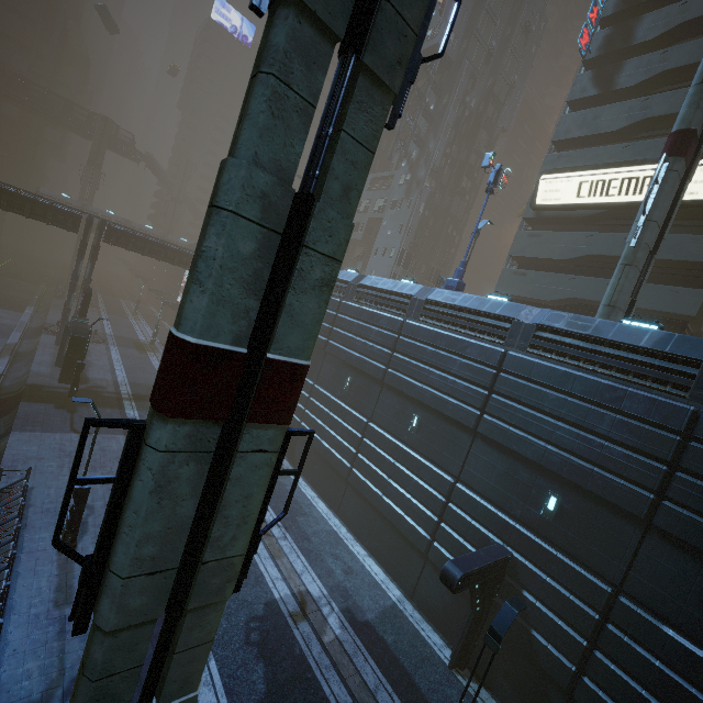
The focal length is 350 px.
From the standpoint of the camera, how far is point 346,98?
5238 millimetres

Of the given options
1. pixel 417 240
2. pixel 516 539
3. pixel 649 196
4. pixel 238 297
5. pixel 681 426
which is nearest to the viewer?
pixel 238 297

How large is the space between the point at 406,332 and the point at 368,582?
1206cm

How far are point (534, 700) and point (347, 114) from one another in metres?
17.6

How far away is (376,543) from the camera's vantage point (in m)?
17.9

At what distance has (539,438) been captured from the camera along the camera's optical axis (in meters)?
13.1

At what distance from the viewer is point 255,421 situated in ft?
18.4

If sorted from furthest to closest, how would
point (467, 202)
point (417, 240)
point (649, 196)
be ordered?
point (467, 202)
point (417, 240)
point (649, 196)

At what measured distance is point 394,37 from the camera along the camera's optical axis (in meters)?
5.19

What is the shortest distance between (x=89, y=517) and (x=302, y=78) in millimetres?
17390

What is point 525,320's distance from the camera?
14.9m

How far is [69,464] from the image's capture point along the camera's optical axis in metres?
17.0

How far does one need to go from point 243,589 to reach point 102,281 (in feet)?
287

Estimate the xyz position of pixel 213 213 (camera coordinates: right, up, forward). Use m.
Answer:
(-1.81, 1.81, 4.61)

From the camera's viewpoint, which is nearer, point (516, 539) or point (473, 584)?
point (473, 584)

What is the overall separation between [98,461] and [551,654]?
2092 centimetres

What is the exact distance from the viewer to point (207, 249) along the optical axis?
464 cm

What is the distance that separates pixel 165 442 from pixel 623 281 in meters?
17.0

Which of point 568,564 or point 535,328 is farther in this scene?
point 535,328

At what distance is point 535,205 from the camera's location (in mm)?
26359

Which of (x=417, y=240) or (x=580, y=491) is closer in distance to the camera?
(x=580, y=491)

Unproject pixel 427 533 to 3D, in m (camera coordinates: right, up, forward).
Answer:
(3.43, -8.17, 15.79)

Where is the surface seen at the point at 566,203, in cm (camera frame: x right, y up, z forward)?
(1510, 1039, 2472)
